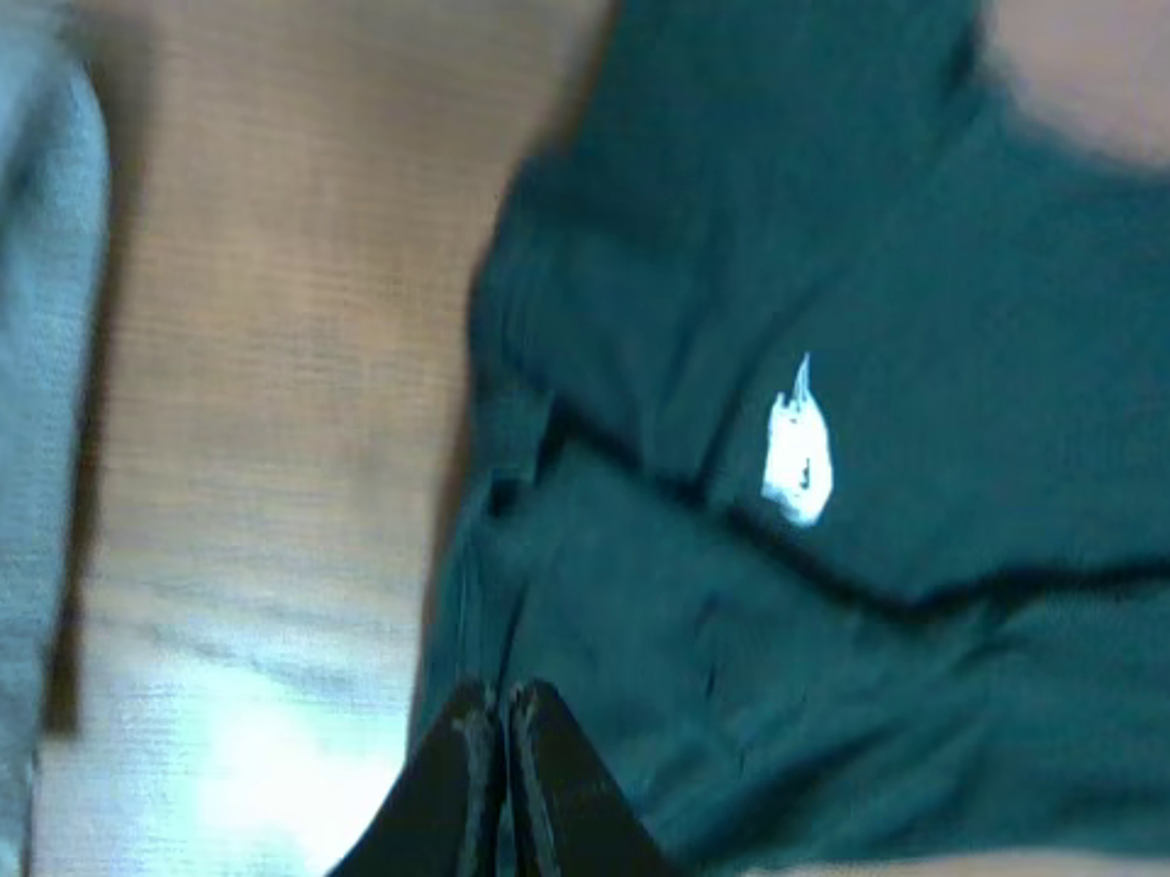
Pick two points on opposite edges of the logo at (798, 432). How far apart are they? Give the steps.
Real size ≈ 5.3 cm
Edges: (798, 371), (798, 524)
Size in pixels = 524 - 371 = 153 px
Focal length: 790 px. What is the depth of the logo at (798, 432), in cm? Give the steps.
Distance = focal length · real size / size in pixels = 790 · 5.3 / 153 = 27.4 cm
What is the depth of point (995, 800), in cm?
28.7
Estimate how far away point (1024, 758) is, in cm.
28.9
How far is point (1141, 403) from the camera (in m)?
0.289
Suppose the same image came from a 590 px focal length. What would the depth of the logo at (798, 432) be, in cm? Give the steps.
Distance = focal length · real size / size in pixels = 590 · 5.3 / 153 = 20.4 cm
